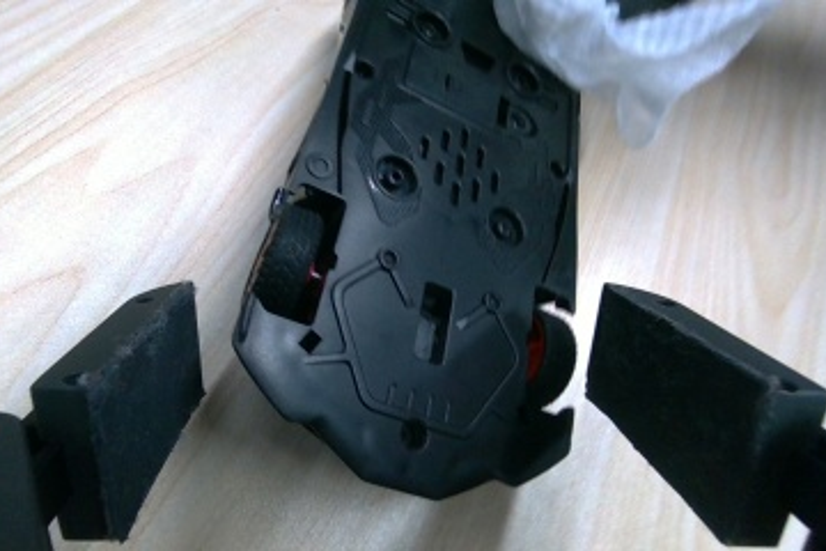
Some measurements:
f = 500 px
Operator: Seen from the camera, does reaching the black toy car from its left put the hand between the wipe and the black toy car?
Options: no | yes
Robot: no
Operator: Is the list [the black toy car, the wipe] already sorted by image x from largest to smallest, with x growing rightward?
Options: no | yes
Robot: no
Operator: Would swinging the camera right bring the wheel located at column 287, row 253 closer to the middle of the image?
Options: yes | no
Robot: no
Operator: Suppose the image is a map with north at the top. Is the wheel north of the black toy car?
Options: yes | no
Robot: yes
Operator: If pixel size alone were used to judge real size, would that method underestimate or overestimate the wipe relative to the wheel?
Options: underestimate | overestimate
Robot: underestimate
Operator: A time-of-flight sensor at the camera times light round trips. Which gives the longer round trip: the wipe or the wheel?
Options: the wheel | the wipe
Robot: the wipe
